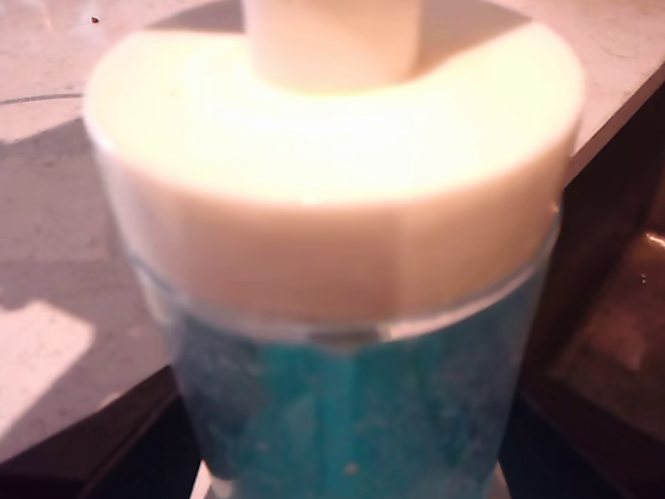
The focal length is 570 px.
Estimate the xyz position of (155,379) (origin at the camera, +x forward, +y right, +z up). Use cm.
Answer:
(10.9, -3.3, -2.5)

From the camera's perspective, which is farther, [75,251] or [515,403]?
[75,251]

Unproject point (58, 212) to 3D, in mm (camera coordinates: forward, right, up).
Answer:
(243, -116, 16)

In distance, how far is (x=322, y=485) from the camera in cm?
8.2

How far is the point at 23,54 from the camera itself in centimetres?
37.2

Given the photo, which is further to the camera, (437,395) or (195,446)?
(195,446)

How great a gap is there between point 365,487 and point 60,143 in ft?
0.862

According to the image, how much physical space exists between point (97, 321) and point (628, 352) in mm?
398

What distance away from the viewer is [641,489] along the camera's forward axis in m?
0.075

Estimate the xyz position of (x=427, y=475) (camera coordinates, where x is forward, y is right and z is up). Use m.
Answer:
(0.084, 0.014, -0.033)

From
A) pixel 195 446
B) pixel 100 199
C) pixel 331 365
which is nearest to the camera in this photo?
pixel 331 365

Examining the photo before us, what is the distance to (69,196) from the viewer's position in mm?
252

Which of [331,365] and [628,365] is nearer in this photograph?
[331,365]

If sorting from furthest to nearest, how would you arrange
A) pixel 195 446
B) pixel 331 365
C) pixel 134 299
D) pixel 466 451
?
pixel 134 299 → pixel 195 446 → pixel 466 451 → pixel 331 365

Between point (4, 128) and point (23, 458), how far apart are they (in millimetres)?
267

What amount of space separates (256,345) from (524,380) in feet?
0.206

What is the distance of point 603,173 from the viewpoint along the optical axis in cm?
37.2

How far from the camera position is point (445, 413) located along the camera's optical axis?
78mm

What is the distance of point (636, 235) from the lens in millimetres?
514

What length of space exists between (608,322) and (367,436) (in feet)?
1.460

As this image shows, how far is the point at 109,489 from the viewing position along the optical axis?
0.083 m

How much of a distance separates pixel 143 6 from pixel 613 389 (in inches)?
17.86

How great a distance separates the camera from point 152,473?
0.316 feet
